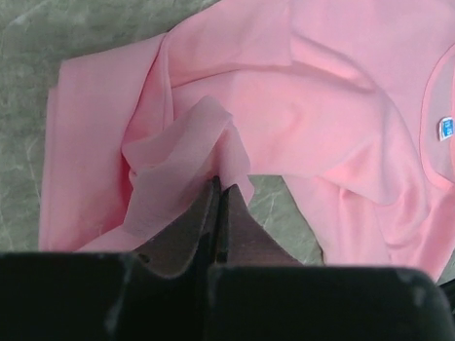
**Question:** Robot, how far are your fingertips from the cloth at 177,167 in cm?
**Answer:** 2.1

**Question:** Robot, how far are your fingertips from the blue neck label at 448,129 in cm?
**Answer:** 39.4

